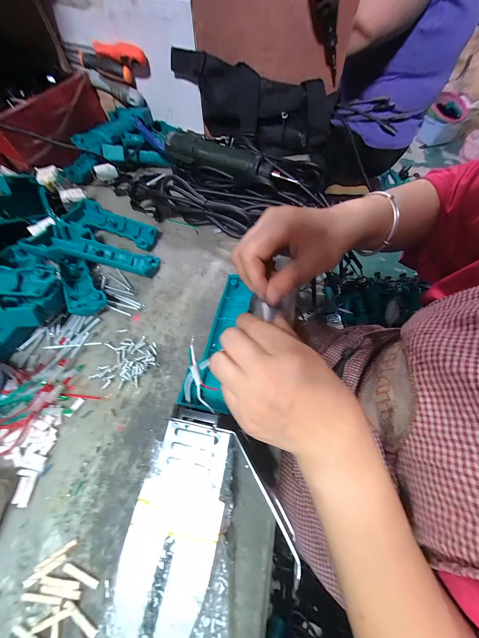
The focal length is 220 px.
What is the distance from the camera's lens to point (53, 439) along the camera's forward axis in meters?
0.217

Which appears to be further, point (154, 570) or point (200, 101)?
point (200, 101)

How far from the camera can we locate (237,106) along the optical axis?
440 millimetres

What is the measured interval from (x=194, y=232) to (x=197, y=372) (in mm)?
268

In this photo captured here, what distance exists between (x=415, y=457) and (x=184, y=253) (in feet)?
1.156

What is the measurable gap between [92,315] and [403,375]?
355mm

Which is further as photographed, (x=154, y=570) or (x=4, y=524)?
(x=4, y=524)

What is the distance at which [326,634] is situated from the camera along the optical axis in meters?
0.540

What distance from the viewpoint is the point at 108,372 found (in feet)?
0.812

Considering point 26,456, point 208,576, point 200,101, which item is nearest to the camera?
point 208,576

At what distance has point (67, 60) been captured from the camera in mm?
469

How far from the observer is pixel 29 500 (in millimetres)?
195

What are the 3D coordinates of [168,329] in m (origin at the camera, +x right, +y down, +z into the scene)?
(-0.090, 0.013, 0.278)

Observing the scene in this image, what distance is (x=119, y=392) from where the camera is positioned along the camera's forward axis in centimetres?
24.0

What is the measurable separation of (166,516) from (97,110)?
77.0cm

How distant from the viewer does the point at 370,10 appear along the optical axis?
1.743 ft

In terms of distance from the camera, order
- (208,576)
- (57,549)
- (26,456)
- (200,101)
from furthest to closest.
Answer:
(200,101) > (26,456) > (57,549) > (208,576)

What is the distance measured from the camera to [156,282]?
31.7cm

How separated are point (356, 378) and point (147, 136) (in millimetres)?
544

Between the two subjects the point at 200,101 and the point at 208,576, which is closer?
the point at 208,576

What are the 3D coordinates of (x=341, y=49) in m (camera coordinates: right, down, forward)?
(0.182, -0.482, 0.390)

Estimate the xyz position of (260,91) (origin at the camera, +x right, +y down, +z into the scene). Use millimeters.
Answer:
(40, -434, 417)

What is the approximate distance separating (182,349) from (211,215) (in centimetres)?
22.2
